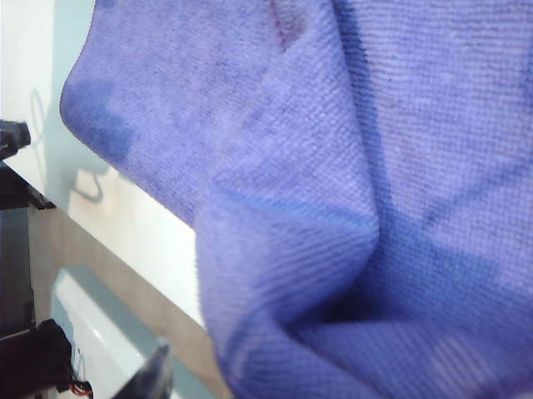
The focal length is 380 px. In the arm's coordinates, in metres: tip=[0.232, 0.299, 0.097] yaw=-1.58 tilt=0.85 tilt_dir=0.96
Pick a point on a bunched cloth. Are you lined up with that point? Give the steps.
Bunched cloth: at (333, 208)
Going straight down, the gripper lands at: (257, 335)
Gap right in the picture: about 0.003 m
Gap up in the picture: about 0.032 m
Picture right, in the arm's axes = (cos(yaw), sin(yaw)) = (cos(-1.58), sin(-1.58)) = (-0.009, -1.000)
Picture up, in the arm's axes = (-sin(yaw), cos(yaw)) = (1.000, -0.009)
Move = gap right * picture right + gap up * picture up = 0.003 * (-0.009, -1.000) + 0.032 * (1.000, -0.009) = (0.032, -0.003) m
Goal = tip + move = (0.232, 0.299) + (0.032, -0.003) = (0.264, 0.296) m
Distance to move = sqrt(0.032^2 + (-0.003)^2) = 0.032 m
Lined up (within 0.02 m)? 0.032 >= 0.02, so no
